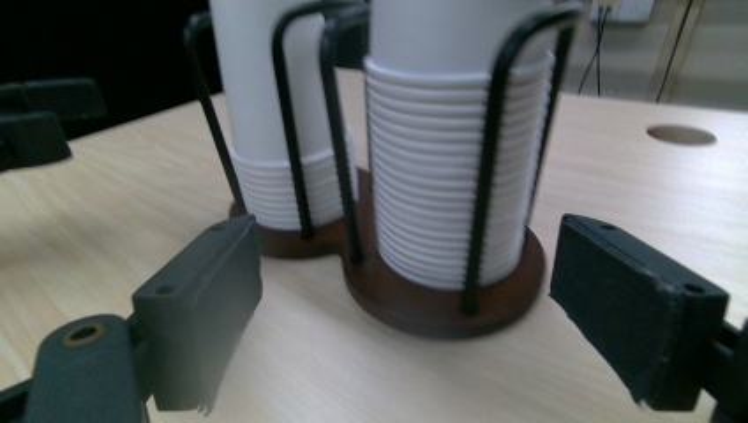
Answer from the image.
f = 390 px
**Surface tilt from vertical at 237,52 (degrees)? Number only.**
6

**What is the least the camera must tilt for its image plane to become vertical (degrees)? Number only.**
33

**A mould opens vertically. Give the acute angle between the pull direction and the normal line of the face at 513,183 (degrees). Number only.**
90

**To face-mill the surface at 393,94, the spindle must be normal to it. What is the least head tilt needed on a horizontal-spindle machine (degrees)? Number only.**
1

